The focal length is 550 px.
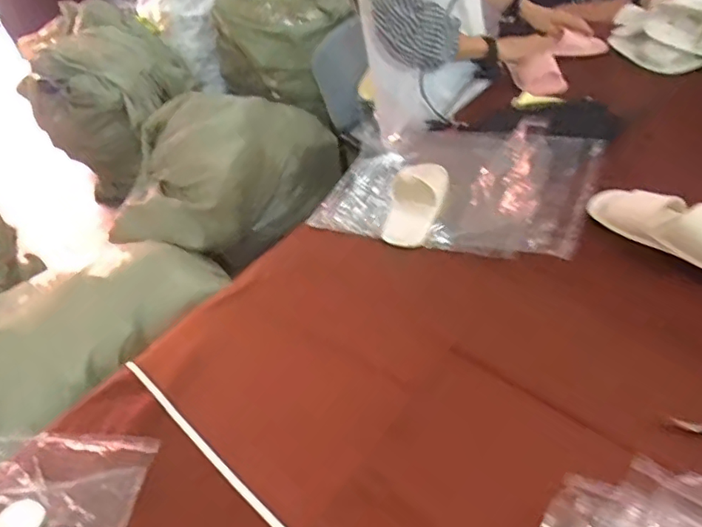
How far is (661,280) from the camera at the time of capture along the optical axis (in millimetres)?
820

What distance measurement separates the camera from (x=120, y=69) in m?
2.359

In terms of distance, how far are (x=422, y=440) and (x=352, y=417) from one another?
9.2cm

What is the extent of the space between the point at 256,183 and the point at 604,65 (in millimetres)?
1280

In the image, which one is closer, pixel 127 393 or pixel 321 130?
pixel 127 393

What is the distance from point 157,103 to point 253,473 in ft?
7.066

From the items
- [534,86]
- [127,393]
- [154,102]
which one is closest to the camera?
[127,393]

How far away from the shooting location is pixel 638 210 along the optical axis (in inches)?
35.06

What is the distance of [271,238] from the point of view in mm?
2162

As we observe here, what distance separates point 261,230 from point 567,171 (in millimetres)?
1348

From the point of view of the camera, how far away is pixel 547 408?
681 mm

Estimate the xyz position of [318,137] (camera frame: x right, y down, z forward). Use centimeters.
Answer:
(-13.2, -51.4, 224.0)

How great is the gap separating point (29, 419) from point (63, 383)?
0.422ft

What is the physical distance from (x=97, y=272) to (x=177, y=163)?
58.9 centimetres

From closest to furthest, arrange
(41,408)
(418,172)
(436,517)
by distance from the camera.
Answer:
(436,517) → (418,172) → (41,408)

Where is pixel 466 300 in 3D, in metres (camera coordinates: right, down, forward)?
(0.168, 0.054, 0.797)

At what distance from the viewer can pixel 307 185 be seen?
7.156 ft

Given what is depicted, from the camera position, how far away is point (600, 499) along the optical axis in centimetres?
58.4

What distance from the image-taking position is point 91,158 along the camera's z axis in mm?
2469

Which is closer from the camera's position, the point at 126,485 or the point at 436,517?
the point at 436,517

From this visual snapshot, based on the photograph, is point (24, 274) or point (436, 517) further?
point (24, 274)

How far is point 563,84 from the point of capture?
4.130 ft

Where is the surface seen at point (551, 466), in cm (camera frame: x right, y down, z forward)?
(23.0, 23.3, 62.9)
